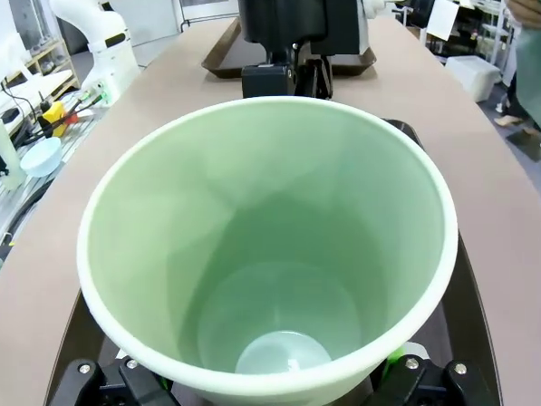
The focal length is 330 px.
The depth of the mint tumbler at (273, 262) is 0.150 m.
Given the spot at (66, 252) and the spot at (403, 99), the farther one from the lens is the spot at (403, 99).
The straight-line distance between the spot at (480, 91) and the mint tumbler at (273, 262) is 2.649 m.
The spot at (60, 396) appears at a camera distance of 0.069 m.
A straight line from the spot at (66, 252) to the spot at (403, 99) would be 0.457 m long.
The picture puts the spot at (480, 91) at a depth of 2.058 m.
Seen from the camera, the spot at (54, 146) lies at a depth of 0.623 m.
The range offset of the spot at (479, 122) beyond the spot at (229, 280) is 0.229 m.
